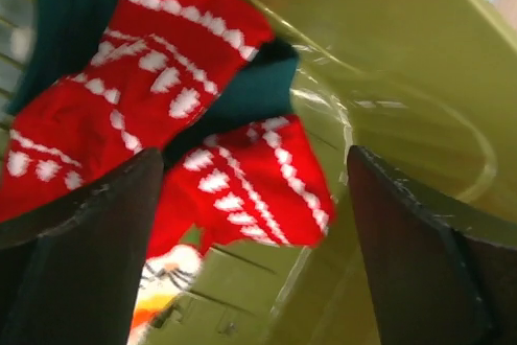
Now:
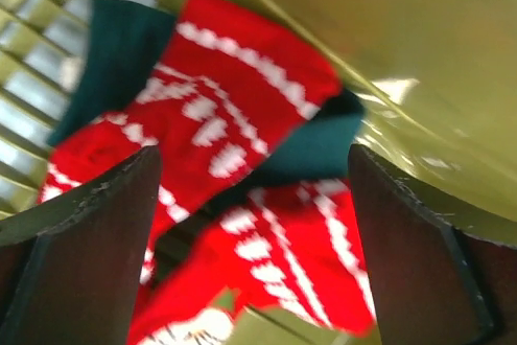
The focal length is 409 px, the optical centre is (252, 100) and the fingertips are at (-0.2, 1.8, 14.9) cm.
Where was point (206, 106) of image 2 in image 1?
[158, 59]
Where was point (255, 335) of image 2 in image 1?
[222, 271]
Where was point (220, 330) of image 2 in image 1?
[191, 266]
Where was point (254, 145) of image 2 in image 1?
[205, 87]
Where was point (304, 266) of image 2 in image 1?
[259, 192]
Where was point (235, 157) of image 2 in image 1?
[190, 99]
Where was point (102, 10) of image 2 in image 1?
out of view
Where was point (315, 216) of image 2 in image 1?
[266, 150]
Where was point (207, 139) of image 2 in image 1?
[164, 86]
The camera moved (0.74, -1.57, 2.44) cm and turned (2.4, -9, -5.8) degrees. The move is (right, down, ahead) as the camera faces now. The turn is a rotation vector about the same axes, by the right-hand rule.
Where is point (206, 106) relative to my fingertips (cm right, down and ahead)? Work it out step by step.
Same point in image 1: (158, 59)
Lens distortion: small
Corrected for the turn = (158, 59) rotated by (-2.4, 9, 5.8) degrees = (228, 71)
Shift in y = 71 - 106 = -35 px
Pixels from centre = 71 - 100 = -29 px
Depth = (focal length · move down - pixels from centre · move ahead) / shift = (409 · (-1.57) - (-29) · 2.44) / (-35) = (-642.13 - (-70.76)) / (-35) = -571.37 / (-35) = 16.3 cm
Right of the camera = (x - centre x) · depth / focal length = (206 - 252) · 16.3 / 409 = -1.8 cm
Down from the camera = (y - centre y) · depth / focal length = (106 - 100) · 16.3 / 409 = 0.2 cm
From the fingertips = (right, down, depth) - fingertips = (-1.8, 0.2, 16.3) - (-0.2, 1.8, 14.9) = (-1.6, -1.6, 1.4) cm
Between the fingers? no
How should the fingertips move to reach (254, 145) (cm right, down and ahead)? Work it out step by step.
Same point in image 1: (205, 87)
Lens distortion: small
Corrected for the turn = (205, 87) rotated by (-2.4, 9, 5.8) degrees = (270, 103)
Shift in y = 103 - 145 = -42 px
Pixels from centre = 103 - 100 = 3 px
Depth = (focal length · move down - pixels from centre · move ahead) / shift = (409 · (-1.57) - 3 · 2.44) / (-42) = (-642.13 - 7.32) / (-42) = -649.45 / (-42) = 15.5 cm
Right of the camera = (x - centre x) · depth / focal length = (254 - 252) · 15.5 / 409 = 0.1 cm
Down from the camera = (y - centre y) · depth / focal length = (145 - 100) · 15.5 / 409 = 1.7 cm
From the fingertips = (right, down, depth) - fingertips = (0.1, 1.7, 15.5) - (-0.2, 1.8, 14.9) = (0.3, -0.1, 0.6) cm
Between the fingers? yes
